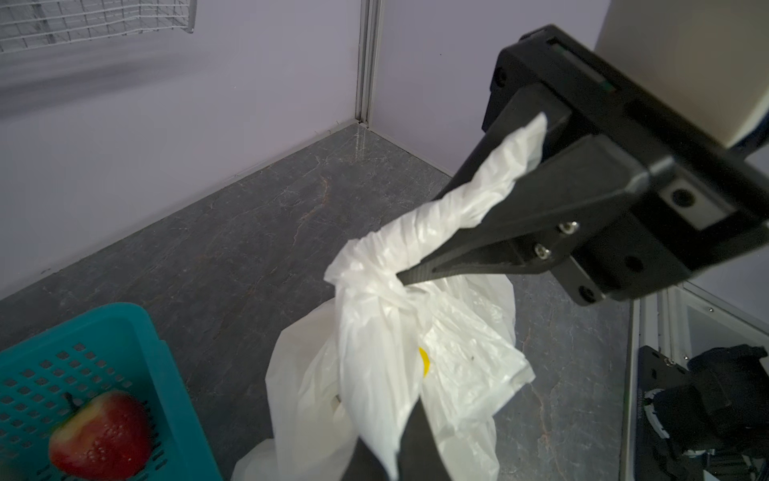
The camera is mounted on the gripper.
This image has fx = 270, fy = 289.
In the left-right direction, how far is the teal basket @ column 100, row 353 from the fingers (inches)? left: 10.6in
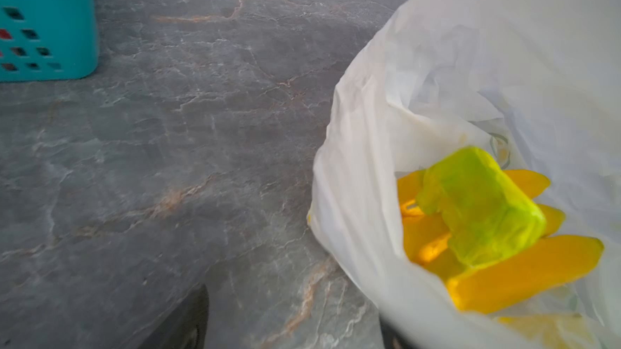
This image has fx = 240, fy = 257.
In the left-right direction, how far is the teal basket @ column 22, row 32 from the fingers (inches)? left: 5.5in
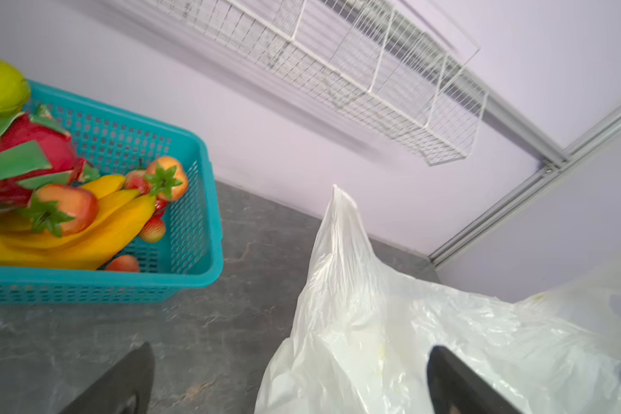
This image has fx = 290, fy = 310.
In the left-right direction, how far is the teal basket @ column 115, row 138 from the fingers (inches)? left: 9.4in
